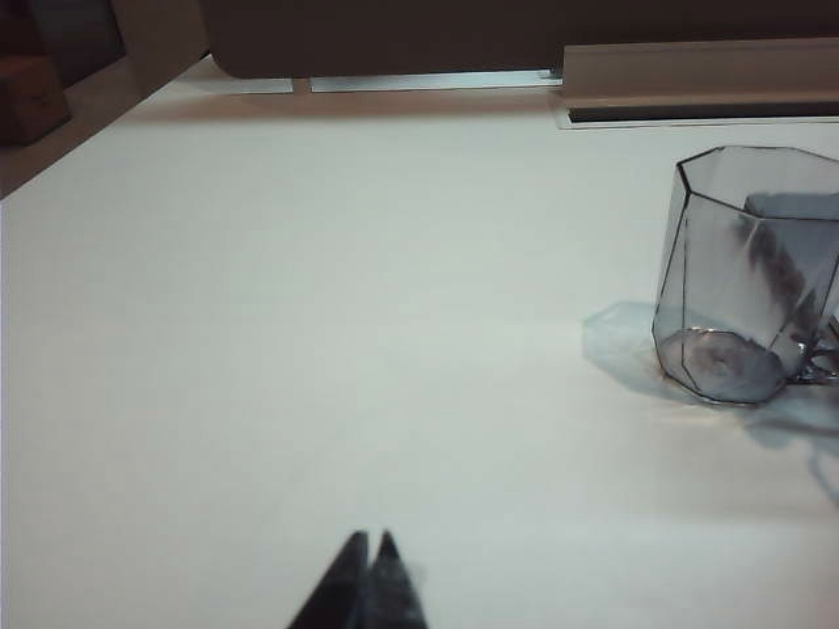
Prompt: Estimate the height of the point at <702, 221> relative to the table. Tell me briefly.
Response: Relative to the table, the height of the point at <702, 221> is 0.094 meters.

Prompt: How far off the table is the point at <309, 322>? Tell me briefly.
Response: The point at <309, 322> is 0.000 meters above the table.

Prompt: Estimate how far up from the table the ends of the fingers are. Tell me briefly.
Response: To bring its tips level with the table, the hand must descend 0.131 meters.

